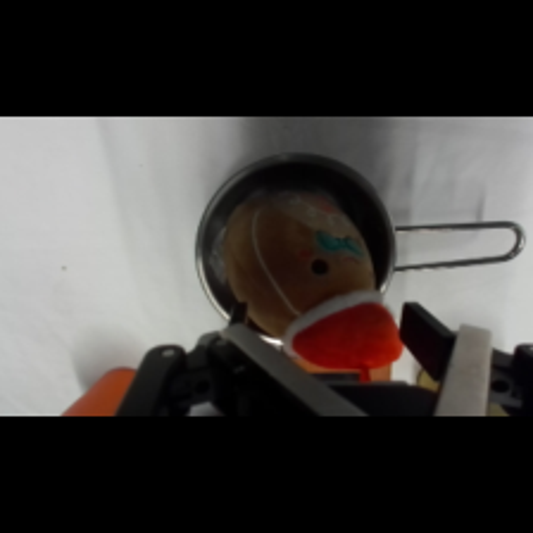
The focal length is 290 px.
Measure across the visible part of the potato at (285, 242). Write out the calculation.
Real span ~ 6.9 cm
Edges: (263, 198), (318, 304)
Span in the image = sqrt((318 - 263)**2 + (304 - 198)**2) = 119 px
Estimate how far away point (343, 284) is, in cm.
15.0
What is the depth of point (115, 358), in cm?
27.5
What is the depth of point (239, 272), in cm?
16.0
